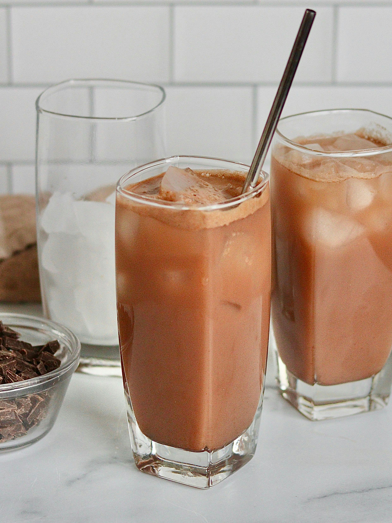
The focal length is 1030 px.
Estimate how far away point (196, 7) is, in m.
0.78
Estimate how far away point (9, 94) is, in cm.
81.3
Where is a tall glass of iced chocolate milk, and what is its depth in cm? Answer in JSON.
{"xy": [194, 316], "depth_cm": 47.7}
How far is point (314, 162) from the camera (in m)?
0.52
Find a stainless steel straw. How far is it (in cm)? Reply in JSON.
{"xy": [279, 100], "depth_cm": 47.1}
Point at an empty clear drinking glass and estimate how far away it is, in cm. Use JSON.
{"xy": [89, 197], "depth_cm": 57.7}
